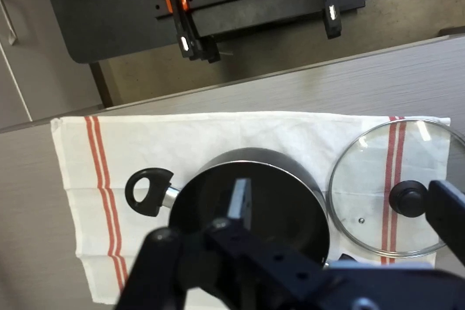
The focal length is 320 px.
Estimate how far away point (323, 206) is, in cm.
47.1
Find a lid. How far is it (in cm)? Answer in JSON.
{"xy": [411, 152], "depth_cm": 51.9}
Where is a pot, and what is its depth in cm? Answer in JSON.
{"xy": [288, 211], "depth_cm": 57.1}
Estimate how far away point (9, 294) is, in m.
0.728
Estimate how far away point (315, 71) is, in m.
0.503
